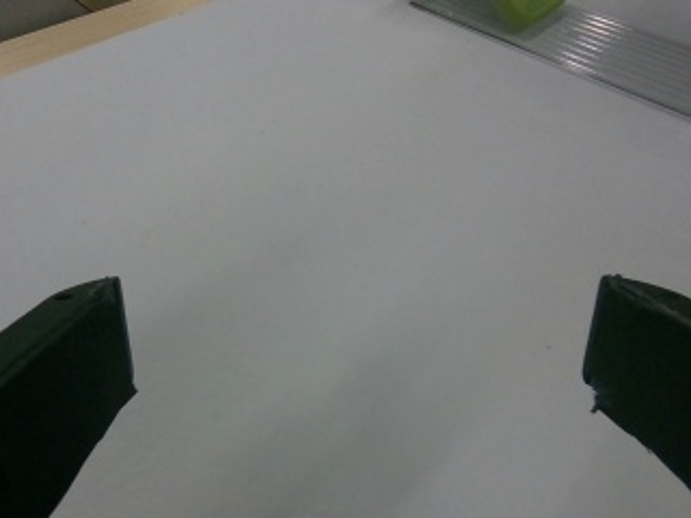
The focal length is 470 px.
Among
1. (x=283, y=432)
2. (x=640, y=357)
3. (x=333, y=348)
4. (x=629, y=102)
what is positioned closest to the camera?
(x=640, y=357)

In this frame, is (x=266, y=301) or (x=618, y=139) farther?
(x=618, y=139)

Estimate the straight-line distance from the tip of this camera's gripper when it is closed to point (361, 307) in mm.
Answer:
95

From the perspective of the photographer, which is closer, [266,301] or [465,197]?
[266,301]

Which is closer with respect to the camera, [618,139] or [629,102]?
[618,139]

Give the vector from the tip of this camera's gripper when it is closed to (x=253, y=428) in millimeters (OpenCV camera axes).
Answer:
(-37, 55, 58)

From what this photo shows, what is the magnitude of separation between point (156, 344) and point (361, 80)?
0.223 meters

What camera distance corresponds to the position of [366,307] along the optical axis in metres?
0.208

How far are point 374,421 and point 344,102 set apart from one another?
207 mm

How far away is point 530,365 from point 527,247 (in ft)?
0.217

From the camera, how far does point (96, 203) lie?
0.235 meters

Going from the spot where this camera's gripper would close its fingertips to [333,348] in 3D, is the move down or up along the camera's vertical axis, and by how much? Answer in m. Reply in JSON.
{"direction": "down", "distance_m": 0.030}

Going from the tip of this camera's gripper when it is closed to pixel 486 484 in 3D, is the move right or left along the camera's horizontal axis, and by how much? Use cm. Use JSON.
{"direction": "right", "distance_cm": 4.6}

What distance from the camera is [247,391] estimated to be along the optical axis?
0.180 m

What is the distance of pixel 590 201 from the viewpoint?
0.261 metres

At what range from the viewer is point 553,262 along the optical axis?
233 millimetres

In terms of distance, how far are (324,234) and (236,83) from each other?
146 mm

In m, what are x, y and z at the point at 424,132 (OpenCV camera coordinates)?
(0.048, -0.077, 0.290)

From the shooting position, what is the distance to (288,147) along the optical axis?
272mm

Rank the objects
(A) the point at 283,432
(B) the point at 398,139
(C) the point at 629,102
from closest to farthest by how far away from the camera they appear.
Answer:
(A) the point at 283,432, (B) the point at 398,139, (C) the point at 629,102

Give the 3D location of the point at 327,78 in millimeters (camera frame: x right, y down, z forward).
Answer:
(-13, -124, 321)

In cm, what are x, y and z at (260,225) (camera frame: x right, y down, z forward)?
(-4.3, -1.7, 23.4)

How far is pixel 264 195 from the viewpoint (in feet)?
0.810

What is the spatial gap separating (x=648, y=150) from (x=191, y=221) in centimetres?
27.3

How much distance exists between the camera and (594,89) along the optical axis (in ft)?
1.087

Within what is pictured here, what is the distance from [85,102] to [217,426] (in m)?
0.233

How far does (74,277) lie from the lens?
0.679 ft
